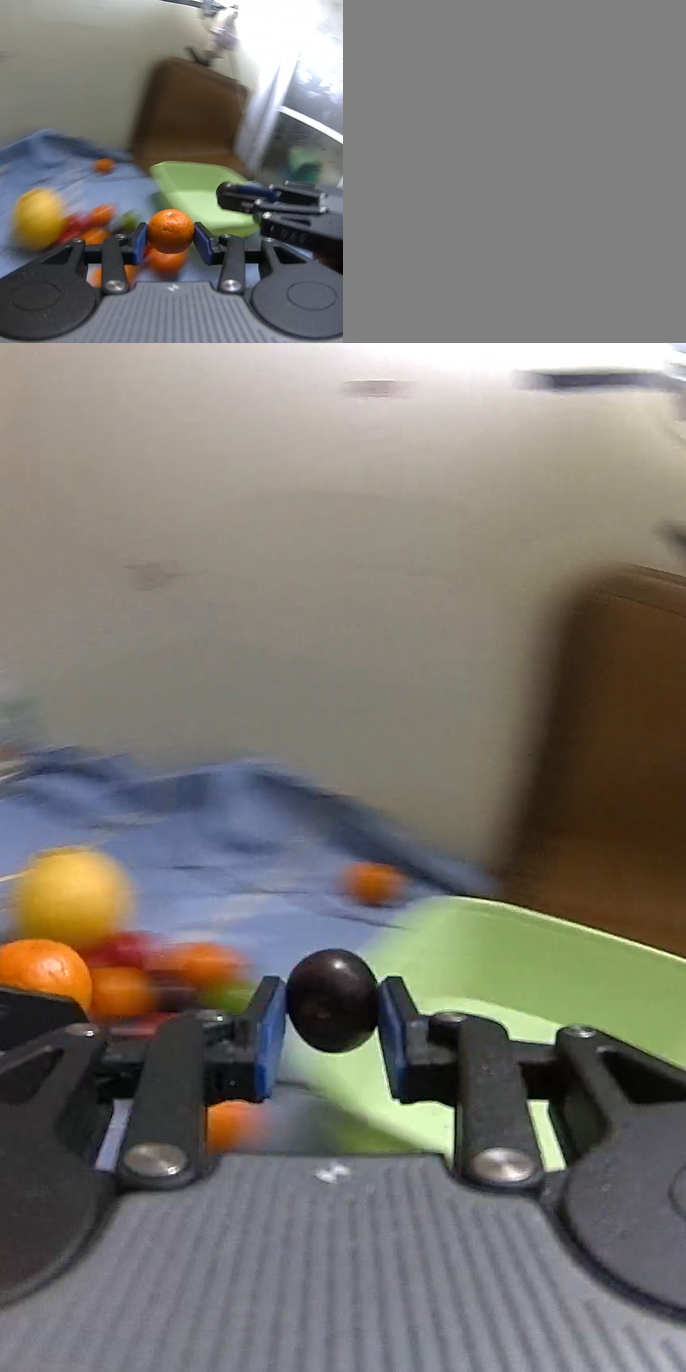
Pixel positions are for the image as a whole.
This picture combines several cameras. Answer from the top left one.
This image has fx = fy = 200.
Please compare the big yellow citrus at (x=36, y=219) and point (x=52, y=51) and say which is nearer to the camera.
the big yellow citrus at (x=36, y=219)

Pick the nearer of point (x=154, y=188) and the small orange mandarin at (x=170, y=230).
the small orange mandarin at (x=170, y=230)

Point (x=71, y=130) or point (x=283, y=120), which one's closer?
point (x=71, y=130)

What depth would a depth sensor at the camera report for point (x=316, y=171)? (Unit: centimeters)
49.9cm

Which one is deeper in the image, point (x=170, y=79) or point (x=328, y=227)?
point (x=170, y=79)

